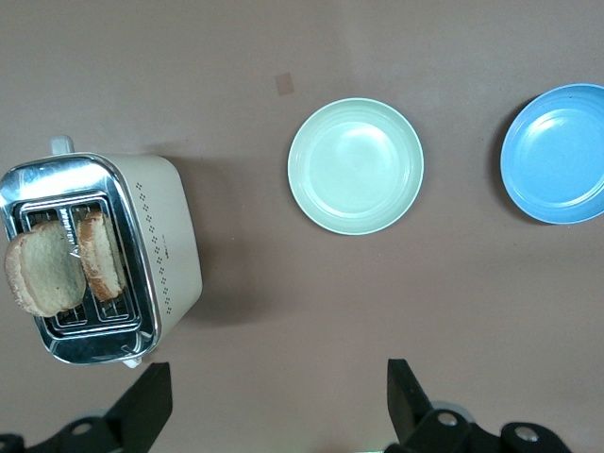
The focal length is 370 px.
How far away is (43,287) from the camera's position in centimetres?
39.6

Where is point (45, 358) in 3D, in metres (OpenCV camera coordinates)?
(-0.462, 0.228, 0.645)

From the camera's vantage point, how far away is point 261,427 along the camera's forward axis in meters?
0.653

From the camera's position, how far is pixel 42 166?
0.398 metres

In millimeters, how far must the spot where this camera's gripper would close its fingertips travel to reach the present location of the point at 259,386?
523

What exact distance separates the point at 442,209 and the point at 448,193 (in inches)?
1.03

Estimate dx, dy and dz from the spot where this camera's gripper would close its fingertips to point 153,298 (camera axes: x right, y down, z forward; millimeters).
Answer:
(-169, 18, 265)

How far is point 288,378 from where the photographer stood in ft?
2.073

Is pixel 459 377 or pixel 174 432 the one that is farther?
pixel 174 432

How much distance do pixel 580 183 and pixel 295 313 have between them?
1.561ft

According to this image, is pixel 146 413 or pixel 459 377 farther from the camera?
pixel 459 377

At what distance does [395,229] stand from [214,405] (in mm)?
443

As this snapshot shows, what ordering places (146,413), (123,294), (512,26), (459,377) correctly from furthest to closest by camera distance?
(459,377), (512,26), (123,294), (146,413)

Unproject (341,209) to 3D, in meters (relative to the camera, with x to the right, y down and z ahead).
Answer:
(0.056, -0.031, 0.564)

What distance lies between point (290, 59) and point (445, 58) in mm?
226

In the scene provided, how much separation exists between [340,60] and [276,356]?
48.3cm

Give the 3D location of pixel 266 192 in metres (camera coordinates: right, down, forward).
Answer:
(-0.060, -0.058, 0.574)

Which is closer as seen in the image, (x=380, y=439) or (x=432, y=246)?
(x=432, y=246)

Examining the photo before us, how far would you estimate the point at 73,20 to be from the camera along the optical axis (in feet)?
1.770

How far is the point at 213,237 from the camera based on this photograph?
23.25 inches

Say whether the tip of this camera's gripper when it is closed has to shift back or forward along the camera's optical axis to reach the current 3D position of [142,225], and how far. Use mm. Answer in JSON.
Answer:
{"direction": "forward", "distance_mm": 257}

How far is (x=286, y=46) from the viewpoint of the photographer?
20.98 inches

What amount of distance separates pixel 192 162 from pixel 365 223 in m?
0.284

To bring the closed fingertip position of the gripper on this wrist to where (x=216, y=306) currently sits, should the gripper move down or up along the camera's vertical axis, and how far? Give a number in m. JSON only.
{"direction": "down", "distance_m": 0.065}

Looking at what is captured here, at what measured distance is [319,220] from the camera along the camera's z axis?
1.836ft

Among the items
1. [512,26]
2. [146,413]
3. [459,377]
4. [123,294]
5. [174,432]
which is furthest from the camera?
[174,432]

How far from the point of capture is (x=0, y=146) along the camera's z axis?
22.81 inches
